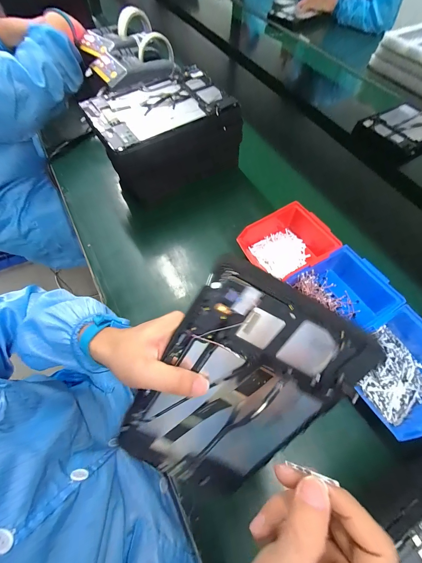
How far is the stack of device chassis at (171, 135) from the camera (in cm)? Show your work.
Edge pixels: (108, 158), (235, 99)
Actual size ≈ 27.2 cm
Size in pixels = √((235 - 108)² + (158 - 99)²) = 140 px
Focal length ≈ 250 px
Depth = focal length × actual size / size in pixels = 250 × 27.2 / 140 = 48.6 cm
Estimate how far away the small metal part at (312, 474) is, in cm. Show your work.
Edge pixels: (285, 461), (340, 487)
Actual size ≈ 4.1 cm
Size in pixels = √((340 - 285)² + (487 - 461)²) = 61 px
Depth = focal length × actual size / size in pixels = 250 × 4.1 / 61 = 16.8 cm
